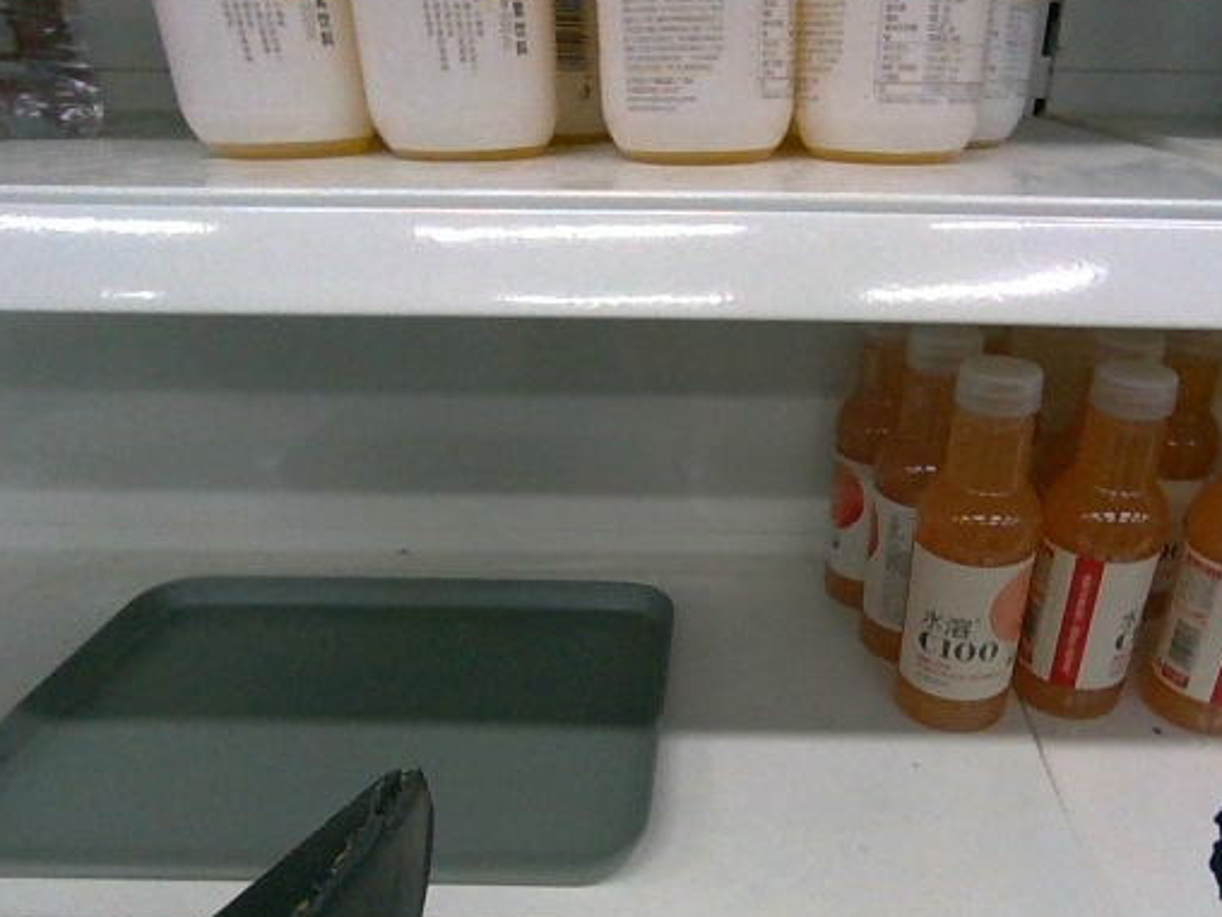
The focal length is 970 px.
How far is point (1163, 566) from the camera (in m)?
0.535
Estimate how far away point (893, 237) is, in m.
0.269
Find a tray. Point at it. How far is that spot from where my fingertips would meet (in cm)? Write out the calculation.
Where the fingertips would meet: at (812, 799), depth ~ 10.1 cm
Tray: at (119, 740), depth ~ 50.9 cm
Forward = object depth - fingertip depth = 50.9 - 10.1 = 40.8 cm
Right of the fingertips ~ -33.1 cm
Down from the fingertips ~ 6.2 cm
Distance = sqrt(forward**2 + right**2 + down**2) = sqrt(40.8**2 + (-33.1)**2 + 6.2**2) = 52.9 cm
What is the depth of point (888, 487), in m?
0.545
